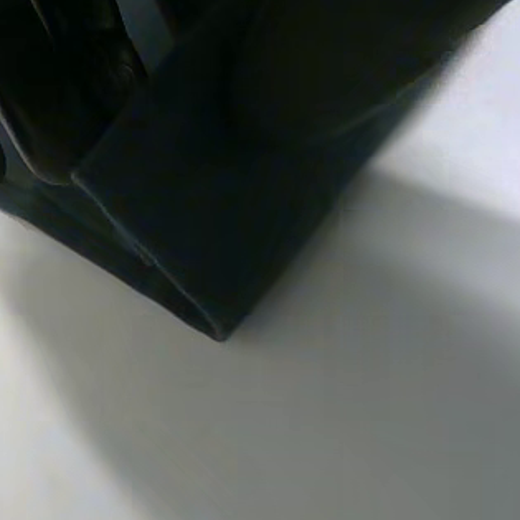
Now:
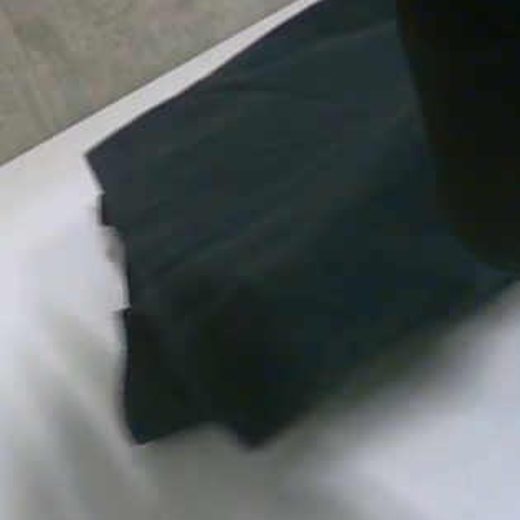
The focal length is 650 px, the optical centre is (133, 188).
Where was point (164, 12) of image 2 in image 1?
out of view
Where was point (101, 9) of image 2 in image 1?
out of view
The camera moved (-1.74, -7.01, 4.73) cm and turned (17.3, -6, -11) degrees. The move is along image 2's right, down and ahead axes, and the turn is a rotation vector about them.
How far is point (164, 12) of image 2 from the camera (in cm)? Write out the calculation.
Same point in image 1: out of view, so can't triangulate
Estimated depth ~ 73.9 cm
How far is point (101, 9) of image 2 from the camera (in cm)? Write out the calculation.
Same point in image 1: out of view, so can't triangulate
Estimated depth ~ 70.7 cm
